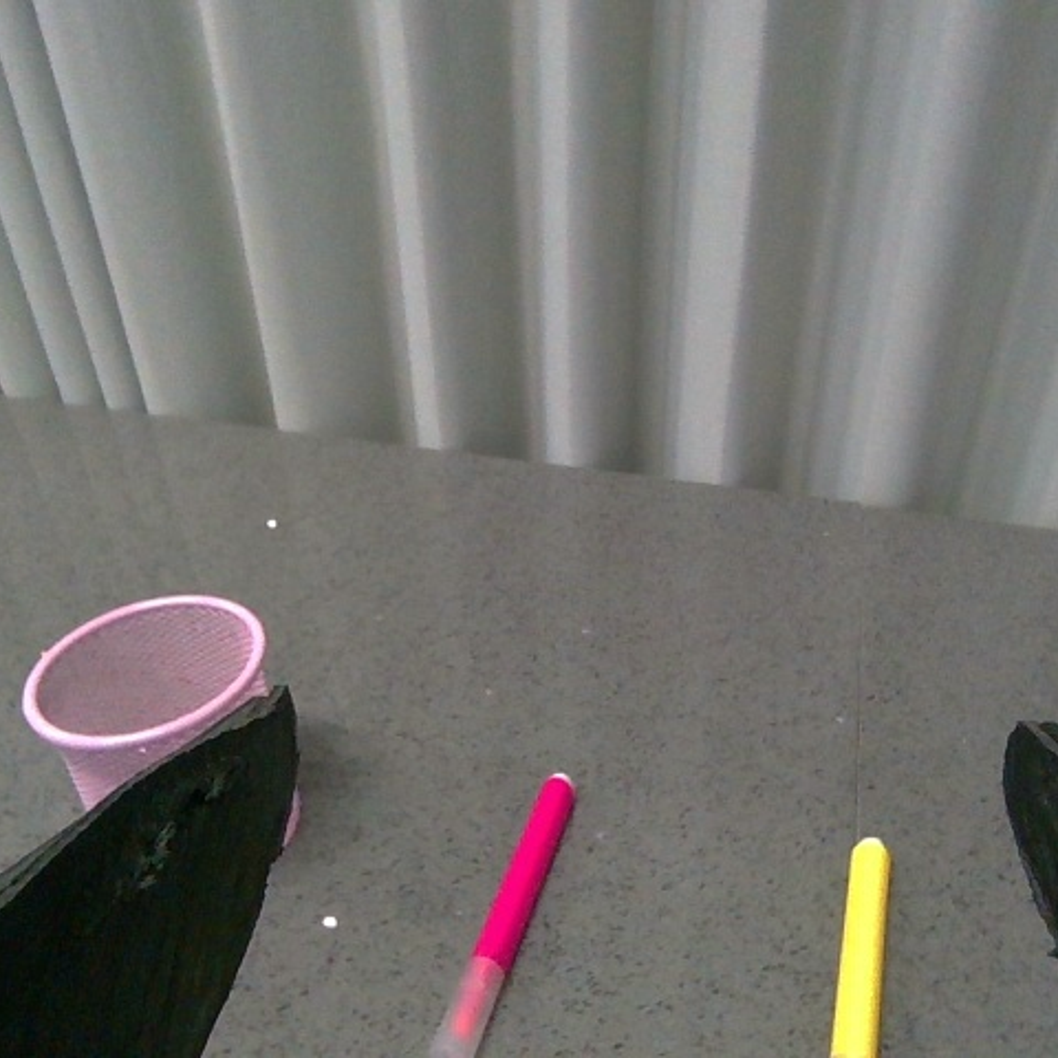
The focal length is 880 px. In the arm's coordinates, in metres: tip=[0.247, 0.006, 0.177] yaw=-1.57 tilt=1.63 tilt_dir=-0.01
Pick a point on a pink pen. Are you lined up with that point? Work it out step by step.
Pink pen: pixel (514, 893)
Where the gripper would land if it went straight down: below the image
Gap right in the image: about -0.041 m
Gap up in the image: about 0.173 m
Image right, in the arm's axes = (cos(yaw), sin(yaw)) = (cos(-1.57), sin(-1.57)) = (0.001, -1.000)
Image up, in the arm's axes = (-sin(yaw), cos(yaw)) = (1.000, 0.001)
Move = gap right * image right + gap up * image up = -0.041 * (0.001, -1.000) + 0.173 * (1.000, 0.001) = (0.173, 0.041) m
Goal = tip + move = (0.247, 0.006) + (0.173, 0.041) = (0.420, 0.047) m
Distance to move = sqrt(0.173^2 + 0.041^2) = 0.178 m
Lined up (within 0.02 m)? 0.178 >= 0.02, so no
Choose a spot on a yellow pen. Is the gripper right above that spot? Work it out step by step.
Yellow pen: pixel (860, 946)
Where the gripper would land if it went straight down: below the image
Gap right in the image: about 0.092 m
Gap up in the image: about 0.148 m
Image right, in the arm's axes = (cos(yaw), sin(yaw)) = (cos(-1.57), sin(-1.57)) = (0.001, -1.000)
Image up, in the arm's axes = (-sin(yaw), cos(yaw)) = (1.000, 0.001)
Move = gap right * image right + gap up * image up = 0.092 * (0.001, -1.000) + 0.148 * (1.000, 0.001) = (0.148, -0.092) m
Goal = tip + move = (0.247, 0.006) + (0.148, -0.092) = (0.395, -0.086) m
Distance to move = sqrt(0.148^2 + (-0.092)^2) = 0.174 m
Lined up (within 0.02 m)? 0.174 >= 0.02, so no
